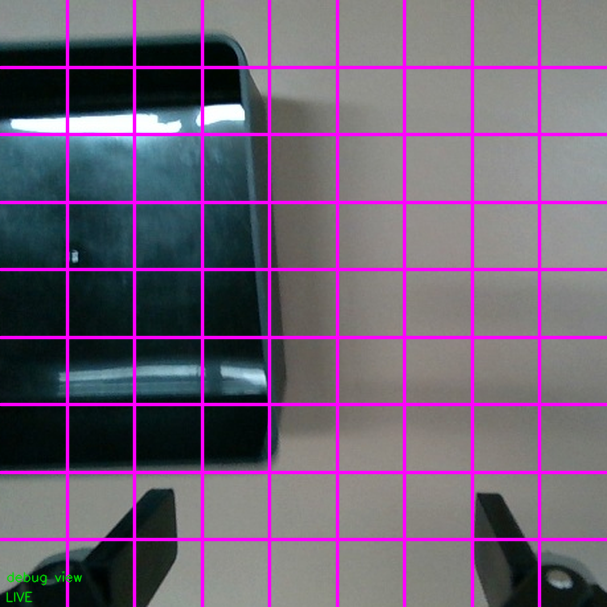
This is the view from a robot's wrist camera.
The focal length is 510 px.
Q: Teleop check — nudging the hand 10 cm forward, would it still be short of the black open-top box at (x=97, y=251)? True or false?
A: True
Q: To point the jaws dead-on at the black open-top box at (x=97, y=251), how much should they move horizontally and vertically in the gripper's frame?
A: 18.8 cm to the left; 8.5 cm up
